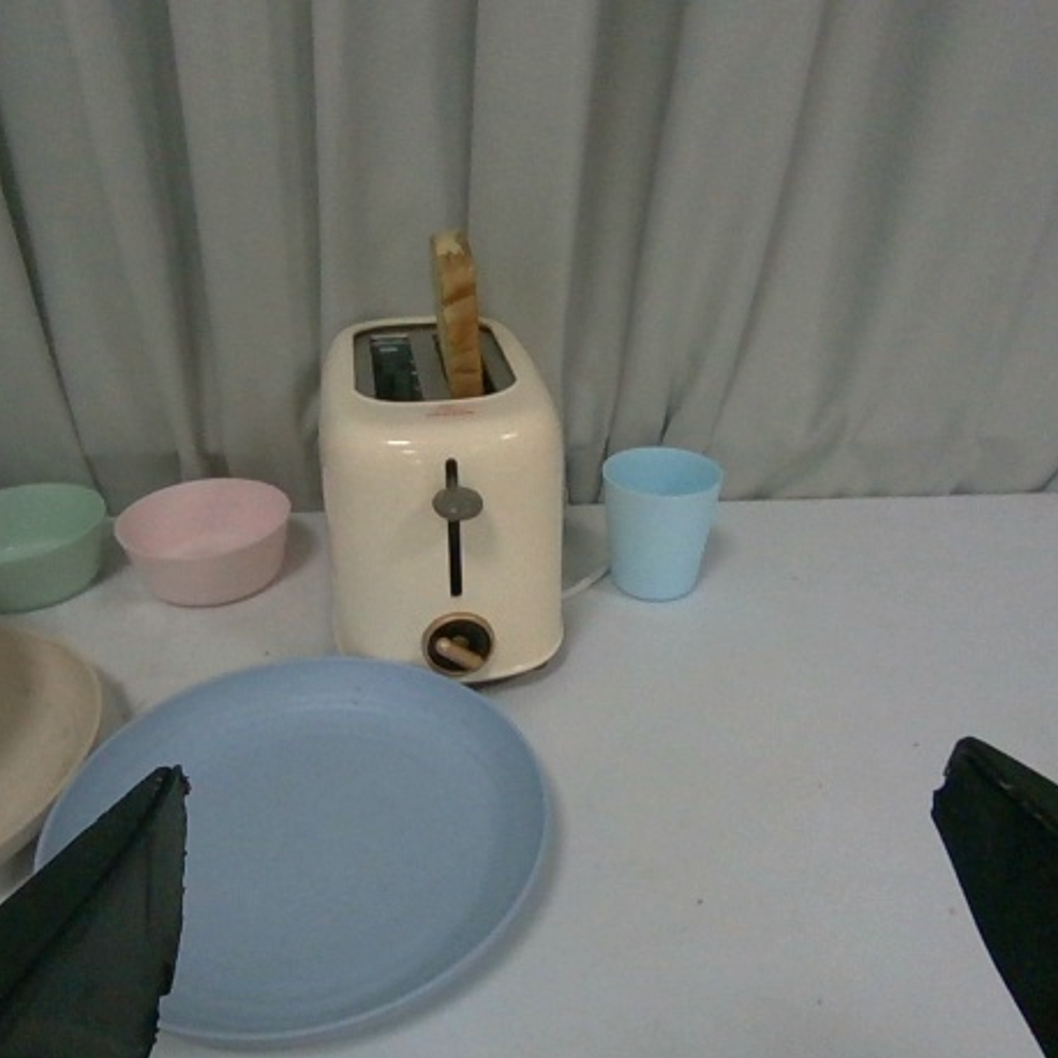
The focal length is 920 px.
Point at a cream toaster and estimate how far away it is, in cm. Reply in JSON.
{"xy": [442, 486], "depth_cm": 46.2}
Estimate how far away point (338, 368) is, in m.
0.537
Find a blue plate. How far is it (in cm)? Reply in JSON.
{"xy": [366, 798], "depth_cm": 45.8}
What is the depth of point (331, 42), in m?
0.523
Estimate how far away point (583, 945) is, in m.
0.387
